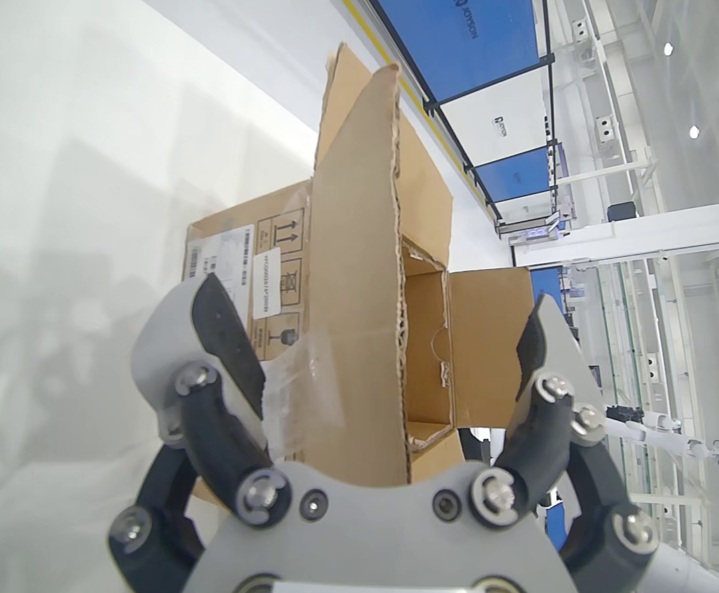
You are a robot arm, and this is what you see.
Q1. Please report the distance between the lens and the surface at 572,163. (Unit: metres)
A1. 5.82

Q2. From where this photo was taken, how far away is the surface at 704,375? (Unit: metres)
A2. 5.44

Q3. Depth of the surface at 714,351 from the viewer? (Unit: metres)
A3. 5.37

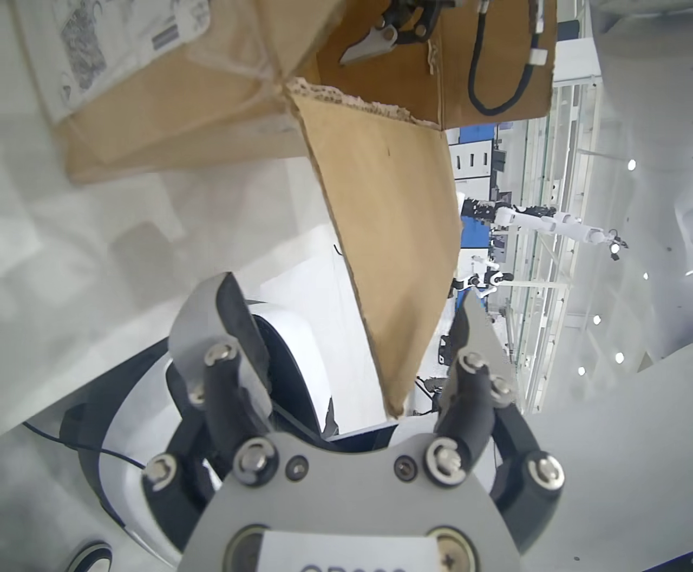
Q4. Please report the distance between the lens and the surface at 288,288. (Unit: metres)
A4. 1.27

Q5. From where this photo was taken, how far away is the surface at 483,96? (Unit: metres)
A5. 0.25

Q6. Depth of the surface at 72,189 from the viewer? (Unit: metres)
A6. 0.14

